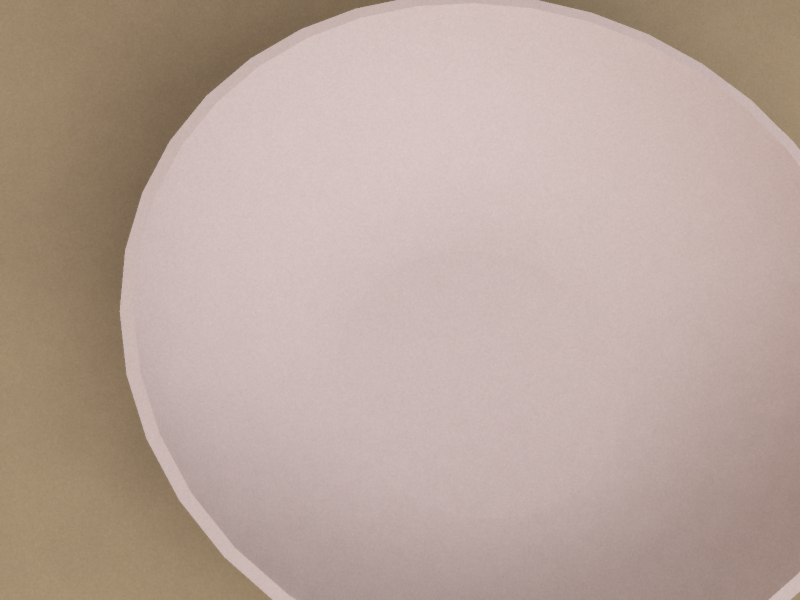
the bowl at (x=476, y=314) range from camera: 422 millimeters
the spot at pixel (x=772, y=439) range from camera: 399 millimeters
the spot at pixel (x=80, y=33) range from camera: 450 millimeters
